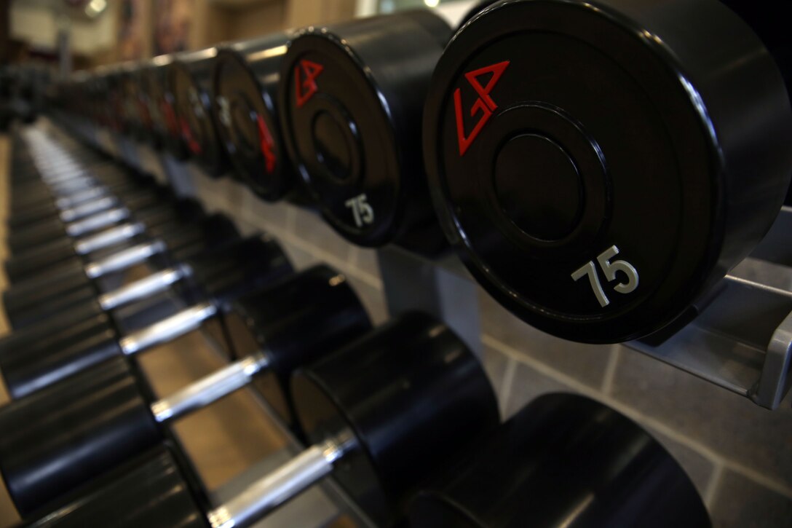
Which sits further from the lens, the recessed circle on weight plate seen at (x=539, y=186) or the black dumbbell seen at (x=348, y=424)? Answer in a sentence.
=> The black dumbbell sits farther back.
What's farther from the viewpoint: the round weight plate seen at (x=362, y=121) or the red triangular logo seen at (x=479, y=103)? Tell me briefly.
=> The round weight plate, by depth.
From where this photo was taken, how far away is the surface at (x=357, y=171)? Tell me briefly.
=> Around 434 millimetres.
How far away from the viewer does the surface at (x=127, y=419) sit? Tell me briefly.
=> Somewhere near 496 millimetres.
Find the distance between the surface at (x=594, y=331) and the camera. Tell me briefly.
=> Roughly 309 millimetres from the viewpoint.
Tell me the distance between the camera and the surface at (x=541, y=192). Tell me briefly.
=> Roughly 313 millimetres from the viewpoint.
